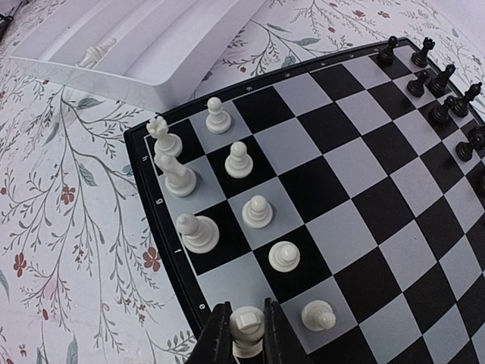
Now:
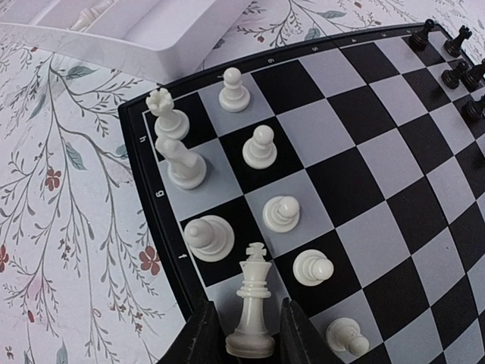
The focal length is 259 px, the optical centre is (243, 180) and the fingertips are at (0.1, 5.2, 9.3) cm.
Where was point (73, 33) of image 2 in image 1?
[81, 69]
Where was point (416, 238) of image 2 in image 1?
[382, 230]
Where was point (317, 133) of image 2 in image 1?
[288, 146]
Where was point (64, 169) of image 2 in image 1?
[77, 186]
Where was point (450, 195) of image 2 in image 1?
[415, 191]
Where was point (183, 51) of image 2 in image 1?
[176, 84]
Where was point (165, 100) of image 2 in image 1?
[161, 125]
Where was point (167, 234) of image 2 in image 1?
[165, 234]
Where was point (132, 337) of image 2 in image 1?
[136, 327]
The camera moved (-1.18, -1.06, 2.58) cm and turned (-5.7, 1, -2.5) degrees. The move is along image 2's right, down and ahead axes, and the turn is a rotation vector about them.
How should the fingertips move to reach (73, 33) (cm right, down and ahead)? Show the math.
Same point in image 1: (81, 69)
Lens distortion: too large to triangulate
Estimated depth ~ 13.1 cm
Right of the camera ~ -11.7 cm
Down from the camera ~ -10.0 cm
From the fingertips = (right, down, depth) - fingertips = (-11.7, -10.0, 13.1) - (0.1, 5.2, 9.3) = (-11.8, -15.2, 3.8) cm
Would the fingertips close on that exact spot? no
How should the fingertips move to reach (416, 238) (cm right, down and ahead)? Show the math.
Same point in image 1: (382, 230)
Lens distortion: too large to triangulate
Estimated depth ~ 10.9 cm
Right of the camera ~ 8.8 cm
Down from the camera ~ 3.0 cm
From the fingertips = (right, down, depth) - fingertips = (8.8, 3.0, 10.9) - (0.1, 5.2, 9.3) = (8.7, -2.2, 1.6) cm
Would the fingertips close on that exact spot? no
